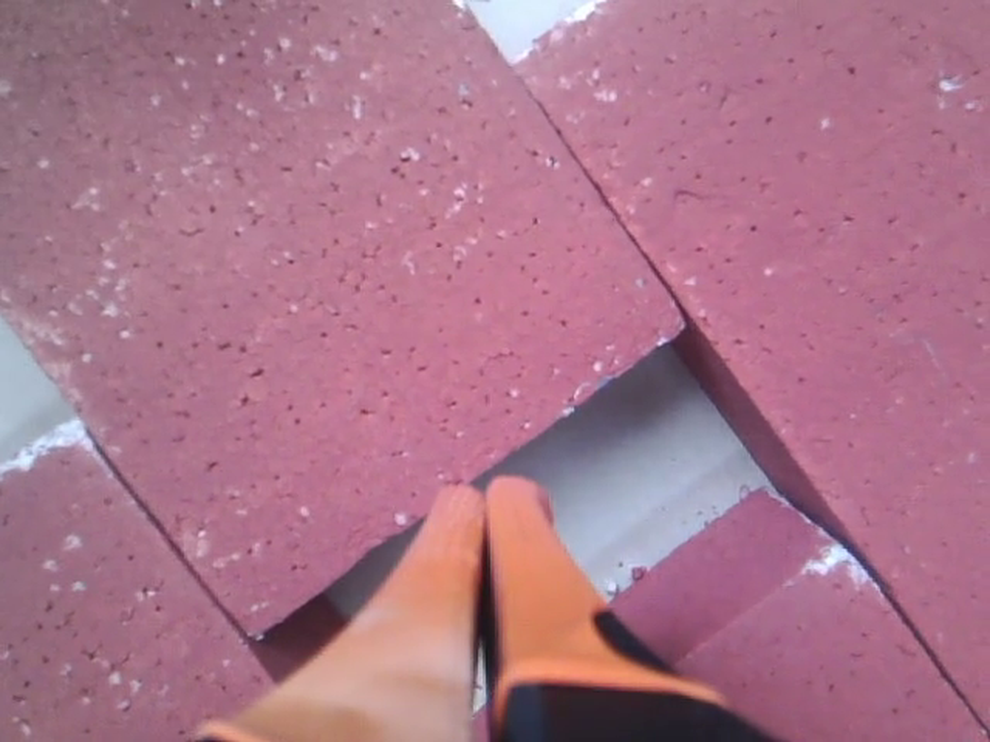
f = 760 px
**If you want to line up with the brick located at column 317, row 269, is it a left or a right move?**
left

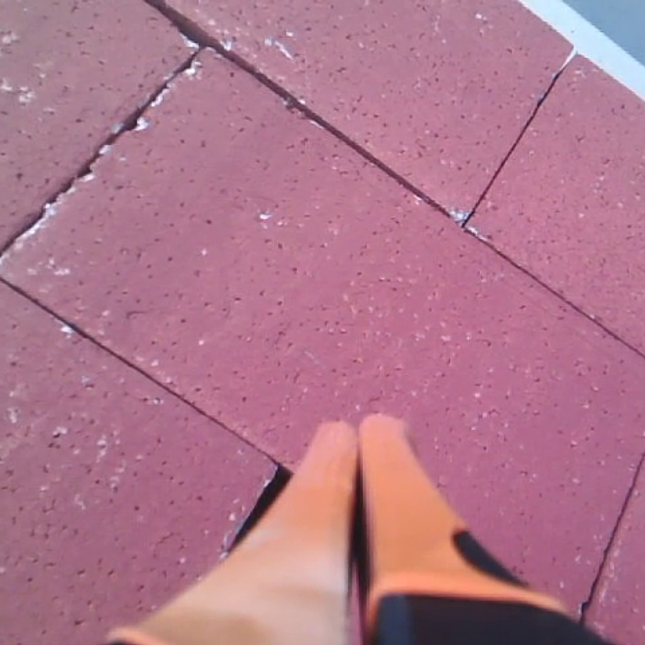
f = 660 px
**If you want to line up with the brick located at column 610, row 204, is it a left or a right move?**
right

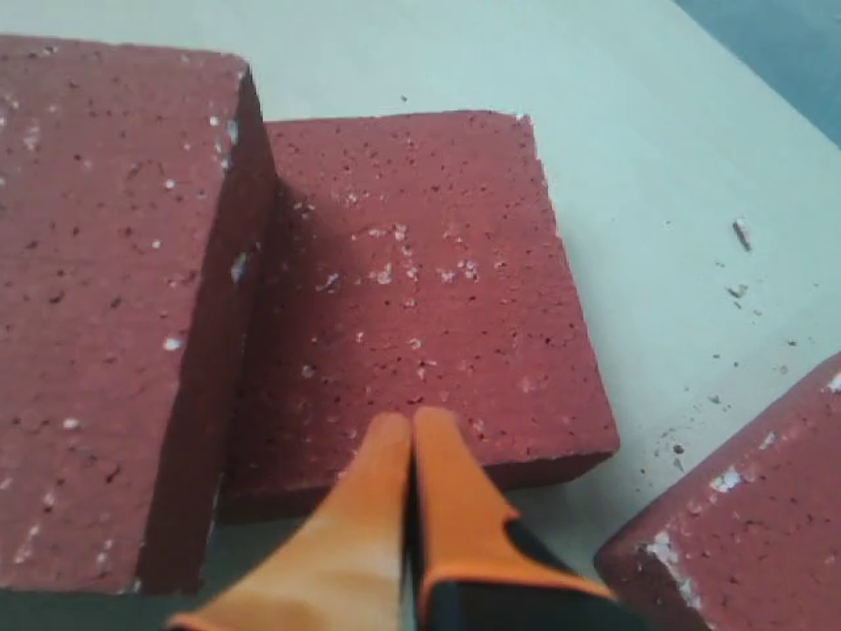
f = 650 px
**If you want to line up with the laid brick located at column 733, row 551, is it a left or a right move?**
right

